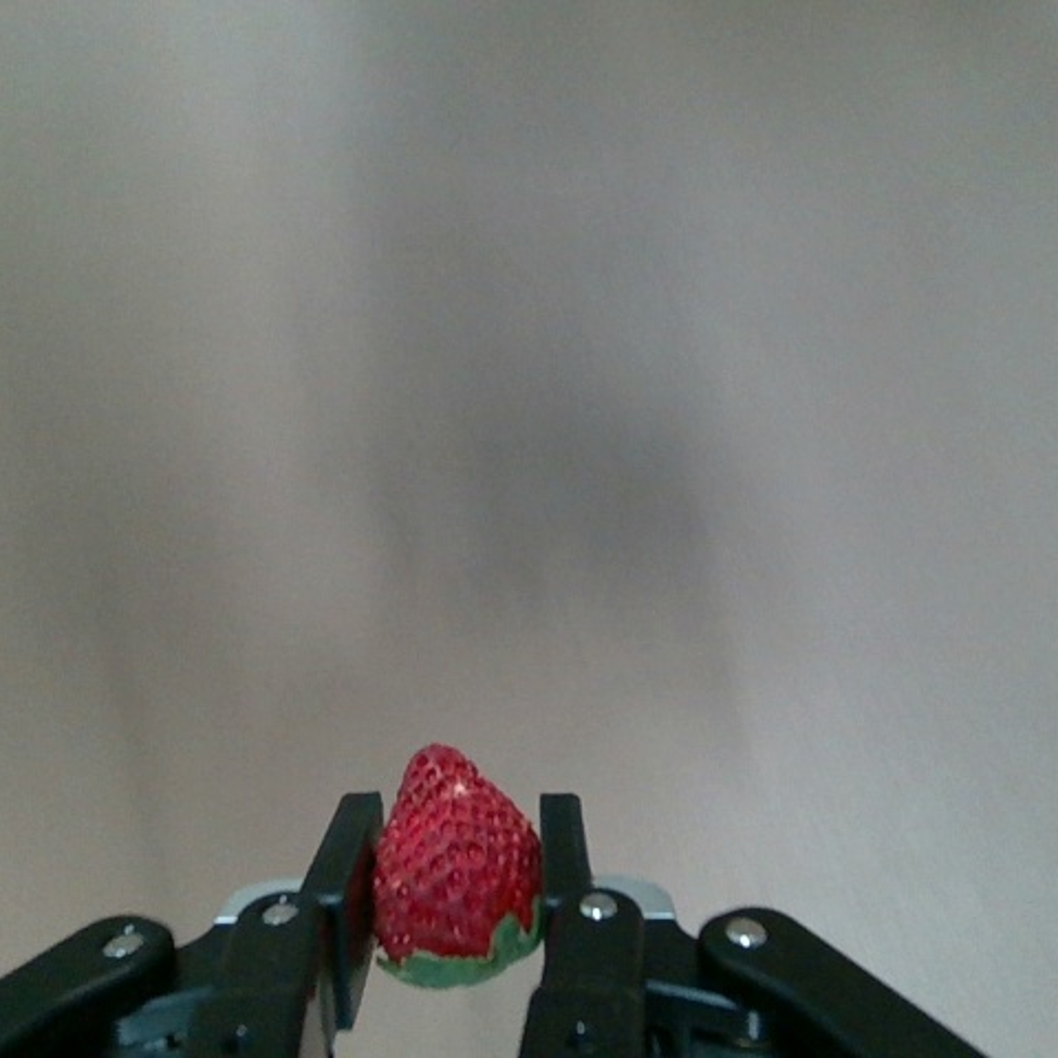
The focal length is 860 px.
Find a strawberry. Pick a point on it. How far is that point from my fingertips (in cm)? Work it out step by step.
Where the fingertips would meet: at (460, 843), depth ≈ 16.4 cm
Strawberry: at (459, 849), depth ≈ 13.2 cm
Forward = object depth − fingertip depth = 13.2 − 16.4 = -3.2 cm
Right of the fingertips ≈ 0.2 cm
Down from the fingertips ≈ -1.1 cm
Distance = √(forward² + right² + down²) = √((-3.2)² + 0.2² + (-1.1)²) = 3.4 cm
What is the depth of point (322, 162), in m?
0.30
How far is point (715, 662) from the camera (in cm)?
24.2
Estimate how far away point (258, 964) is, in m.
0.11
